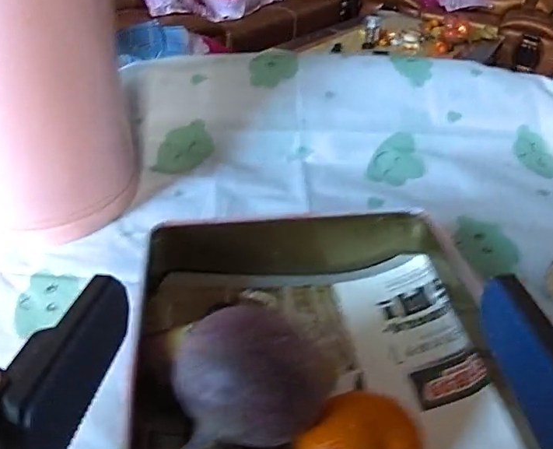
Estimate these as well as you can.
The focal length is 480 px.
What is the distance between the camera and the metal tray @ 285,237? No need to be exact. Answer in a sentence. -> Measured from the camera, the metal tray @ 285,237 is 25 cm away.
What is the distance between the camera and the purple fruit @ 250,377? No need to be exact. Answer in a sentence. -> Measured from the camera, the purple fruit @ 250,377 is 14 cm away.
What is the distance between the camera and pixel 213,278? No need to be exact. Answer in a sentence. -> Measured from the camera, pixel 213,278 is 26 cm away.
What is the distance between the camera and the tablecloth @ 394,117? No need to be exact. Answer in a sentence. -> Measured from the camera, the tablecloth @ 394,117 is 41 cm away.
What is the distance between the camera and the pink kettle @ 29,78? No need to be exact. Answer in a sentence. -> Measured from the camera, the pink kettle @ 29,78 is 24 cm away.
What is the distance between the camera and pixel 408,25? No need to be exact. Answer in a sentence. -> Measured from the camera, pixel 408,25 is 223 cm away.
